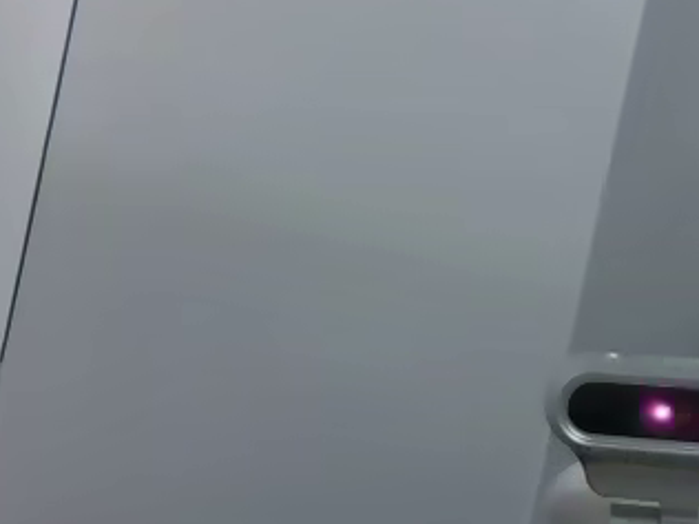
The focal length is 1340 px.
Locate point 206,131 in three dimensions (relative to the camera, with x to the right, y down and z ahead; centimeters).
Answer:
(-9.8, -9.0, 92.5)

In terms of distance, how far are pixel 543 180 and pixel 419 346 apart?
0.139 meters

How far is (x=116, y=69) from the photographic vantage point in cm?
92.9

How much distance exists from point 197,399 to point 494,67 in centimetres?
30.2

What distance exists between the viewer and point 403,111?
3.004 ft

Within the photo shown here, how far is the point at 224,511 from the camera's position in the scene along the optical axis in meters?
0.923

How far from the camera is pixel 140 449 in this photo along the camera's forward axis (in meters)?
0.928

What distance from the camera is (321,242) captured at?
919mm

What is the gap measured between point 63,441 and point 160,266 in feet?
0.461

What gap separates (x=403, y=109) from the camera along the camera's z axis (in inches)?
36.05

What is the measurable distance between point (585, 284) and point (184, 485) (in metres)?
0.307

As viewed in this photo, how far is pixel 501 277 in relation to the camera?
0.912 meters

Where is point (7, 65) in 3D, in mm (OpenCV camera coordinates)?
(-221, -127, 874)

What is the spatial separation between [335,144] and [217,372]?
0.578 ft

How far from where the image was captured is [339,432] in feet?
3.009

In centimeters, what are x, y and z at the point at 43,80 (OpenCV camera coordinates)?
(-21.0, -12.4, 92.3)

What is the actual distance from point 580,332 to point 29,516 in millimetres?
406

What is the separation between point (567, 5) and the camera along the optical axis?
2.985 feet
